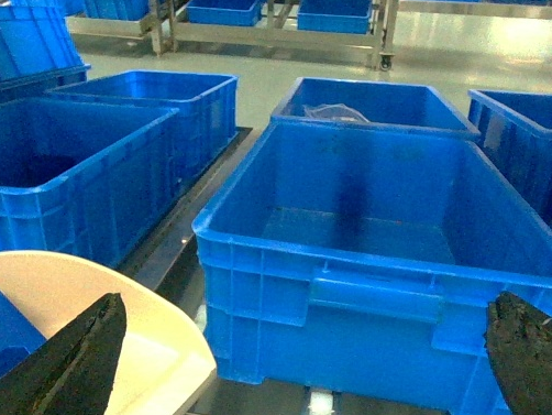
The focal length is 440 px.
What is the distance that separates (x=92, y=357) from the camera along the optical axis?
0.261 ft

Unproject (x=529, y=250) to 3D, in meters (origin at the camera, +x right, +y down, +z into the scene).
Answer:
(0.245, 0.042, 0.430)

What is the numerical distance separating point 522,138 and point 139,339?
0.784 metres

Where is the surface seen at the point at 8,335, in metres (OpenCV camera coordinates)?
(-0.180, 0.086, 0.287)

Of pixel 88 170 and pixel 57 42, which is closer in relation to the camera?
pixel 88 170

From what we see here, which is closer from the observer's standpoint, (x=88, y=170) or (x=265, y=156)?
(x=88, y=170)

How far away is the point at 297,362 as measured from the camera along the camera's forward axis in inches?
16.44

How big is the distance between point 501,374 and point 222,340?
354 mm

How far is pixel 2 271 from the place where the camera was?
32.9cm

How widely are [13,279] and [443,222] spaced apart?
0.643 meters

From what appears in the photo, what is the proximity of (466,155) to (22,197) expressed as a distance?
1.989ft

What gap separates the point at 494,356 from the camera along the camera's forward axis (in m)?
0.099

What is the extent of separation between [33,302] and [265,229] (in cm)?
44.0

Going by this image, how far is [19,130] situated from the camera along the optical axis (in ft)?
2.630

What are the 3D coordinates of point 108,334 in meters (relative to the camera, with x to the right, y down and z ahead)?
(-0.033, 0.025, 0.086)

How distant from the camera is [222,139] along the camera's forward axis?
1.093 metres

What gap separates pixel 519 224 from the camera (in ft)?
1.520

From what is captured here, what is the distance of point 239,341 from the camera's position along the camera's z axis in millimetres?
415

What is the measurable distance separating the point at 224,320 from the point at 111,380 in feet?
1.074

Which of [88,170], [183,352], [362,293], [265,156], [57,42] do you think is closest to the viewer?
[183,352]

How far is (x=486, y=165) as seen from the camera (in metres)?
0.600

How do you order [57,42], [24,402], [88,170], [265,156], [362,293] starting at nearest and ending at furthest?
1. [24,402]
2. [362,293]
3. [88,170]
4. [265,156]
5. [57,42]

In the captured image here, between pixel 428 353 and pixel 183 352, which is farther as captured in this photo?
pixel 428 353
